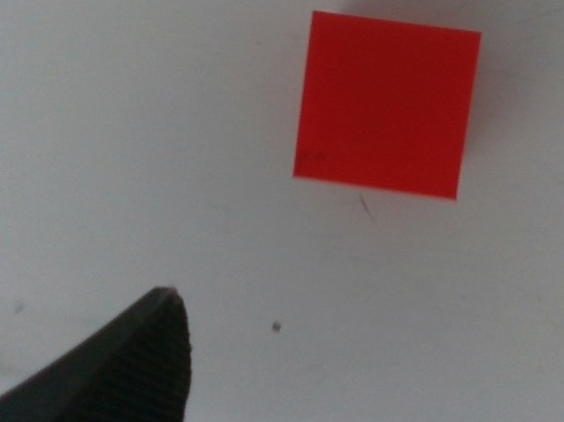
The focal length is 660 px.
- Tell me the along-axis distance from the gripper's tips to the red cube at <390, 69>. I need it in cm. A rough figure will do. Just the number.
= 9
